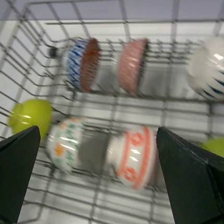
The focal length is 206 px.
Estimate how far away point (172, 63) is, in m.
0.501
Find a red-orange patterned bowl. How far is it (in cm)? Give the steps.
Location: (133, 157)
Edges: (126, 186), (135, 127)
Size in pixels = √((135 − 126)² + (186 − 127)²) = 60 px
Actual size ≈ 10.0 cm
Distance = focal length × actual size / size in pixels = 206 × 10.0 / 60 = 34.3 cm
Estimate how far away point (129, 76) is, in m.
0.380
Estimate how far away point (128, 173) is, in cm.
32.9
